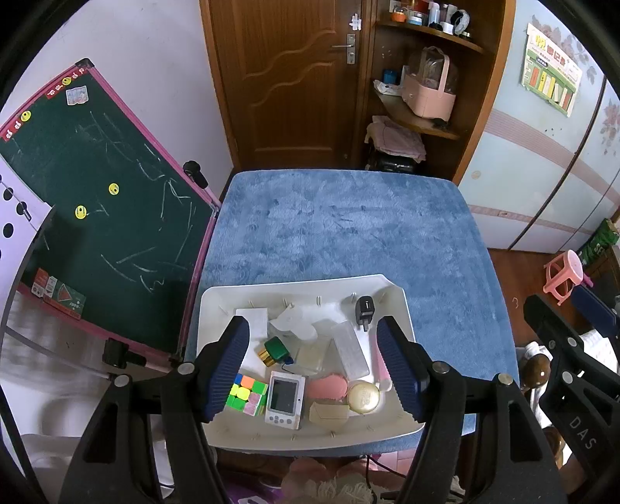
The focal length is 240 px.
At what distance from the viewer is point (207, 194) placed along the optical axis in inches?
27.51

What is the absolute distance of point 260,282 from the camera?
447mm

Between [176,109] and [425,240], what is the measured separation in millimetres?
1105

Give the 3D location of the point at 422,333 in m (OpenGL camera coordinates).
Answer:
(0.202, -0.135, -0.384)

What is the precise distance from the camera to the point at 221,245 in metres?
0.49

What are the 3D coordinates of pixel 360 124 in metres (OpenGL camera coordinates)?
(0.304, 0.828, -1.281)

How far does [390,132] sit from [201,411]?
4.370 feet

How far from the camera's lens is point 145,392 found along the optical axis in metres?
0.06

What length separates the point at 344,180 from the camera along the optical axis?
602 millimetres

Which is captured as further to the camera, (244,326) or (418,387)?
(244,326)

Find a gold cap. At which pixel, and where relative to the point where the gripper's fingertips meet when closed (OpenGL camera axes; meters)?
[265,357], offset (-0.069, -0.117, -0.212)

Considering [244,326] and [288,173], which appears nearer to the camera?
[244,326]

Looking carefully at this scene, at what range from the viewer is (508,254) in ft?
4.18

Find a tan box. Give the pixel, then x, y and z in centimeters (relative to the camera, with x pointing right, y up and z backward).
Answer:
[328,412], at (2.7, -22.6, -30.0)

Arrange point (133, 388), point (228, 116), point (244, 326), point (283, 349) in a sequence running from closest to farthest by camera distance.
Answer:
point (133, 388), point (244, 326), point (283, 349), point (228, 116)

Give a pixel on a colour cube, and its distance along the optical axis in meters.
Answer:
(248, 394), 0.292 meters

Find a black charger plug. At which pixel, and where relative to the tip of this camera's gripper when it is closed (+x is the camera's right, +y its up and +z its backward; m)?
(364, 310), offset (0.083, -0.044, -0.223)

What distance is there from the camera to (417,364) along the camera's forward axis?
0.245 ft

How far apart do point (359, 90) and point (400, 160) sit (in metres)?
0.49

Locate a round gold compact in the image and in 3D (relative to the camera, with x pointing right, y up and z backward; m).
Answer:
[363,396], at (0.081, -0.211, -0.317)

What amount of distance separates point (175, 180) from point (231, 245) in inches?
11.91

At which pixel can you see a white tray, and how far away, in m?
[217,306], 0.373 m

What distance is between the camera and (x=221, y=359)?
0.268ft
